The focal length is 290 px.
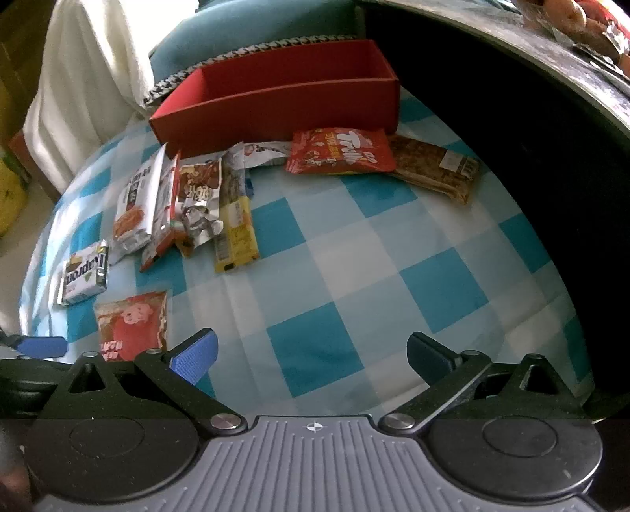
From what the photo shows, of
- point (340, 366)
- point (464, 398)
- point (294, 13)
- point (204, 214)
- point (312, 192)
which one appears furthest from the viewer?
point (294, 13)

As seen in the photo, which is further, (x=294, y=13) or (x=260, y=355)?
(x=294, y=13)

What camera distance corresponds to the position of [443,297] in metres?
0.224

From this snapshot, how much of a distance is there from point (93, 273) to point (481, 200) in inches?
16.18

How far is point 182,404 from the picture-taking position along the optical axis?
0.061 metres

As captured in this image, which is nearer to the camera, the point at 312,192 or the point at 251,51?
the point at 312,192

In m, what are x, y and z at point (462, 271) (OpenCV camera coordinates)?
(0.127, 0.005, 0.232)

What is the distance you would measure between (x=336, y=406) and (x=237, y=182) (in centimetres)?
21.5

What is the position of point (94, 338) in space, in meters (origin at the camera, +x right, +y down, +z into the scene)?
(-0.226, 0.075, 0.230)

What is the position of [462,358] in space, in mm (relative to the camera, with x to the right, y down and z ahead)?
(50, 32, 87)

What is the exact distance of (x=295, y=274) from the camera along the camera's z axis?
0.807 feet

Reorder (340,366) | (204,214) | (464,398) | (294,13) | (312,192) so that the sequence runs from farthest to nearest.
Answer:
(294,13), (312,192), (204,214), (340,366), (464,398)

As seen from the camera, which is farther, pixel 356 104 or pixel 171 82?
pixel 171 82

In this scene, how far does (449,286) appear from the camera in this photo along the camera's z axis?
0.227m

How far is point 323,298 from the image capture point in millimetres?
235

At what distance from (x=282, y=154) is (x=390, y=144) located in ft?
0.387

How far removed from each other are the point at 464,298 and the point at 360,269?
9.3 centimetres

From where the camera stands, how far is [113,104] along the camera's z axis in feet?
1.268

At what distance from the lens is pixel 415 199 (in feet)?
0.873

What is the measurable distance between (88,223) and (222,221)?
23.4 centimetres

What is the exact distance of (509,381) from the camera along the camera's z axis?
0.210 ft

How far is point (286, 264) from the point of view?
0.251m

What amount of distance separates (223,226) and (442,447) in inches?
9.62
